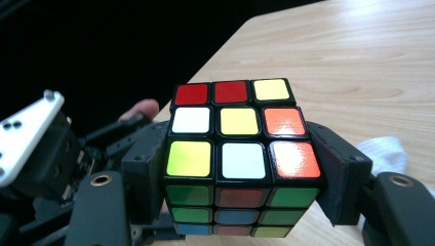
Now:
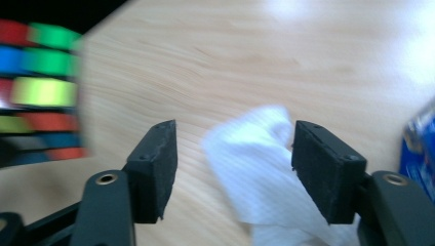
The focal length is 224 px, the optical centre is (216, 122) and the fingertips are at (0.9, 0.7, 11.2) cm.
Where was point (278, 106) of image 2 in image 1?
[389, 135]
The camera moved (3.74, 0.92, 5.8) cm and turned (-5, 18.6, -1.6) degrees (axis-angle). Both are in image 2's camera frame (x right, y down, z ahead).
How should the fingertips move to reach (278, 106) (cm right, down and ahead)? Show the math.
Match in image 1: (389, 135)
Lens distortion: small, but the shift is too small to rely on once the turn is undone
Depth ≈ 19.5 cm
Right of the camera = (x - centre x) × depth / focal length = (278 - 216) × 19.5 / 224 = 5.4 cm
Down from the camera = (y - centre y) × depth / focal length = (106 - 122) × 19.5 / 224 = -1.4 cm
Offset = (right, down, depth) - fingertips = (5.4, -1.4, 19.5) - (0.9, 0.7, 11.2) = (4.5, -2.1, 8.3) cm
Would closing now pinch that exact spot? no
